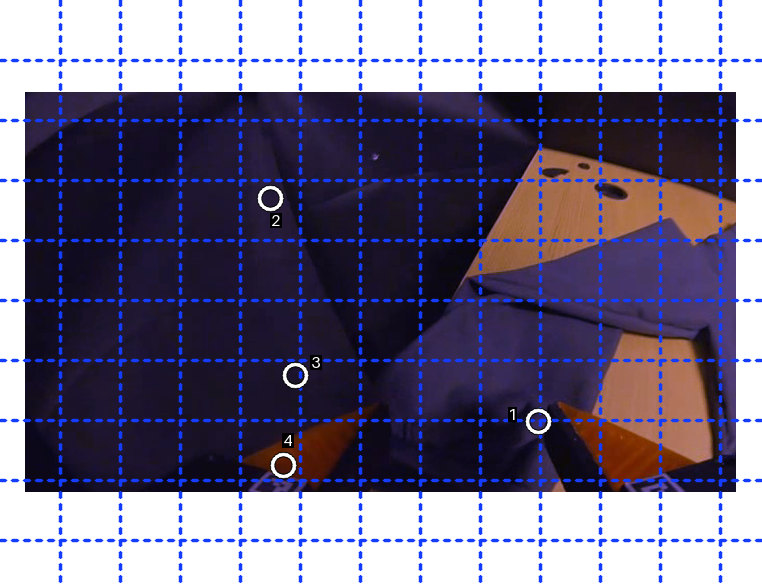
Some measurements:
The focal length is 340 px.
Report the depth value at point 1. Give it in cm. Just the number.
16.8
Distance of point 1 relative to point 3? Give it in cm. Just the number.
48.9
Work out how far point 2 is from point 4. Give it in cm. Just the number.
44.5
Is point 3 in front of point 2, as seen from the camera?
Nope
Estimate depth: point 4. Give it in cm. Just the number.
9.4
